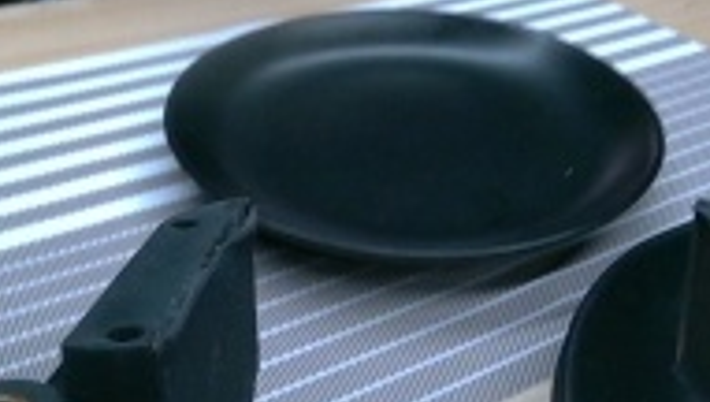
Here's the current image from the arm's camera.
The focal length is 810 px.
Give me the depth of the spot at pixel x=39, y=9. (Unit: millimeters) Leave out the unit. 493
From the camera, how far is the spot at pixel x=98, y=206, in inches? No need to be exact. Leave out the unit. 13
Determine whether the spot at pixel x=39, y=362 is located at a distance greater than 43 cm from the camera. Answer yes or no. No.
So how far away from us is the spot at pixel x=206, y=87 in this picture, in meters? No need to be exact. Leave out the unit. 0.37
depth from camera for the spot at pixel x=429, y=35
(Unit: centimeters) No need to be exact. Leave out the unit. 43
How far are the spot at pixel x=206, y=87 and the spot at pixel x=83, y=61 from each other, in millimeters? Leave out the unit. 108
